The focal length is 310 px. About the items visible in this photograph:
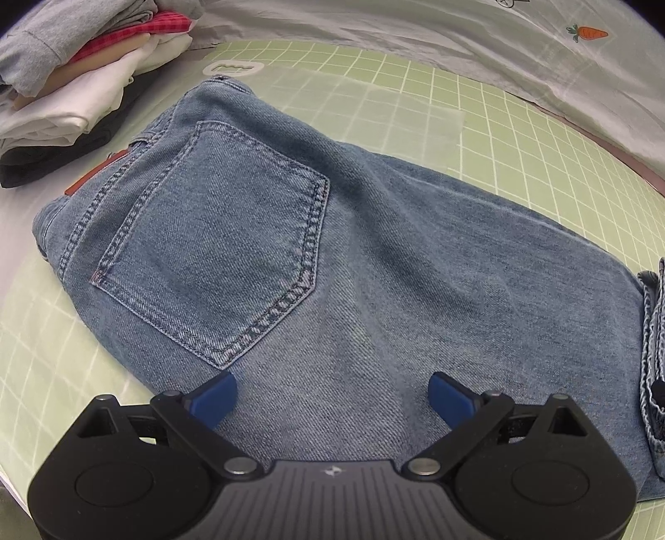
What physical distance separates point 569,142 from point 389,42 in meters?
0.313

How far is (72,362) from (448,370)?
259 mm

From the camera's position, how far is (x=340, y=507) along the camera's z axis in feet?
0.164

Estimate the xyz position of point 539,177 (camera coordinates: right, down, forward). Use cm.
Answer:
(23.1, -14.5, 27.2)

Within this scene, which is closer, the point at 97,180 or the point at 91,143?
the point at 97,180

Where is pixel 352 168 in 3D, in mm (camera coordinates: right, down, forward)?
(11, -79, 165)

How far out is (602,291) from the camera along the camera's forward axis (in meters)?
0.205

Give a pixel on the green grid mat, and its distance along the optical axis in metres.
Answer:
(520, 137), 0.300 metres

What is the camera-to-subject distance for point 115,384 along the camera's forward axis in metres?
0.169

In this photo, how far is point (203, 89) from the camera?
172 mm

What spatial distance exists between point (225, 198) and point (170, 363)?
3.77 inches

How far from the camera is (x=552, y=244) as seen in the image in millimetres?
213

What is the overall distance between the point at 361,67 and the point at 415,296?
0.359m

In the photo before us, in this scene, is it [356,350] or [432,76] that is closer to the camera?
[356,350]

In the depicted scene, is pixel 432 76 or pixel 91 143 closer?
pixel 91 143

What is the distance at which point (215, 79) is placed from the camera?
176 mm

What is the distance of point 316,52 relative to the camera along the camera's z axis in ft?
1.156

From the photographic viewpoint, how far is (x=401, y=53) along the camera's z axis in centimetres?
35.4
